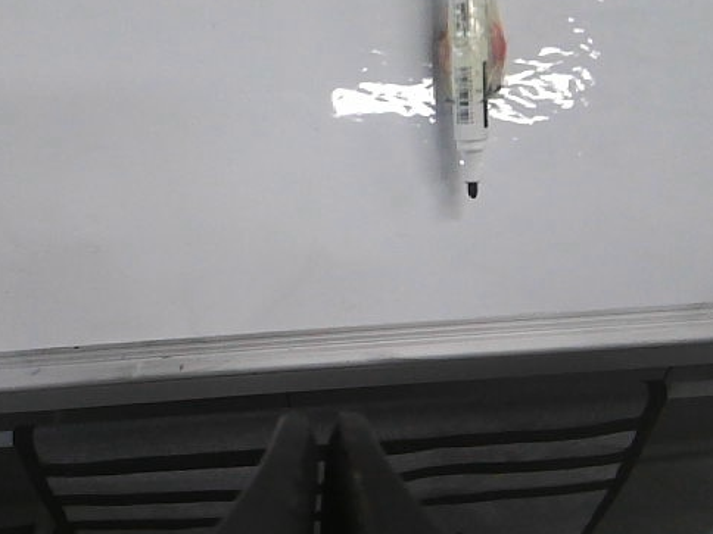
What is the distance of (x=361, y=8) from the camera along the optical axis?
0.318 metres

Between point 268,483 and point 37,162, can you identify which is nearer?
point 268,483

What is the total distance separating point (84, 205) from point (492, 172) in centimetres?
18.6

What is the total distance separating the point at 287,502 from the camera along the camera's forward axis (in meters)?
0.085

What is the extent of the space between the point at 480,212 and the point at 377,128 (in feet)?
0.205

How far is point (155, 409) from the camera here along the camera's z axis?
1.397 feet

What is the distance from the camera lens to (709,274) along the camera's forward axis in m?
0.360

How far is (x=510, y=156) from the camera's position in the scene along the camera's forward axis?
0.338 meters

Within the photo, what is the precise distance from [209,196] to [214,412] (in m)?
0.156

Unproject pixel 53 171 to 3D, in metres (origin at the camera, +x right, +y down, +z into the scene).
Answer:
(-0.134, -0.042, 0.317)

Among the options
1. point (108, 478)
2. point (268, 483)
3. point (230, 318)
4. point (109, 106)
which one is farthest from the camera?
point (108, 478)

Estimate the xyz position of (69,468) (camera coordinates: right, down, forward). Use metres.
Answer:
(-0.180, 0.126, 0.451)

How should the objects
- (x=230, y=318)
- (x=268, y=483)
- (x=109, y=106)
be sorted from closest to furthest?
(x=268, y=483)
(x=109, y=106)
(x=230, y=318)

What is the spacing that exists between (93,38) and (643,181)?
10.07 inches

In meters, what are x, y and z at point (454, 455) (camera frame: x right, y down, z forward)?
(0.064, 0.123, 0.482)

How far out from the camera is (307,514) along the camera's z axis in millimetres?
84

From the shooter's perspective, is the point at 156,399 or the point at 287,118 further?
the point at 156,399

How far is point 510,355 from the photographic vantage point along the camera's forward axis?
355 mm

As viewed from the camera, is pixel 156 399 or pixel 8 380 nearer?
pixel 8 380

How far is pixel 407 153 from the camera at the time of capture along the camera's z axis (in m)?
0.333

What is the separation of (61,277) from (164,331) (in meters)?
0.052

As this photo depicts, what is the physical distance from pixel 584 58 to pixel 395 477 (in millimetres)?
285

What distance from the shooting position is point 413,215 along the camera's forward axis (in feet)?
1.112
